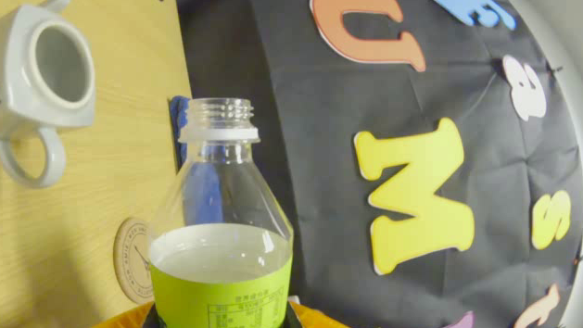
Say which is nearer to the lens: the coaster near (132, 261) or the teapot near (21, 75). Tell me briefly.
The teapot, I think.
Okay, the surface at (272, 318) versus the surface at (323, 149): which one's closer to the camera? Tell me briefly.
The surface at (272, 318) is nearer.
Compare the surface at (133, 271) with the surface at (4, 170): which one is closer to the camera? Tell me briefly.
The surface at (4, 170) is the nearer one.
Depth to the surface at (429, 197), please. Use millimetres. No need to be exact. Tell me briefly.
685 millimeters, roughly.
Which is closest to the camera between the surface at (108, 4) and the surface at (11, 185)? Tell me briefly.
I'd say the surface at (11, 185).
